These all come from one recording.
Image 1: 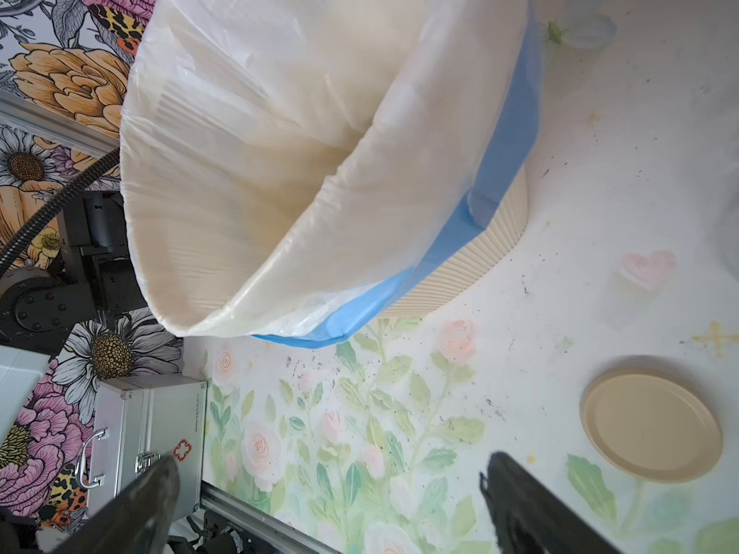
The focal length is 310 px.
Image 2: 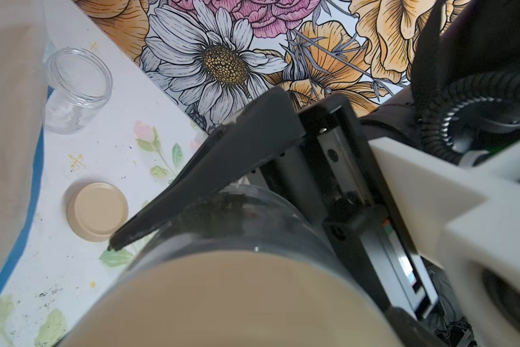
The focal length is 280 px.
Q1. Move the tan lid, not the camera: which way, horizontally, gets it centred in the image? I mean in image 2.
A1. right

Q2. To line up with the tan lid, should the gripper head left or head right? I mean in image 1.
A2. right

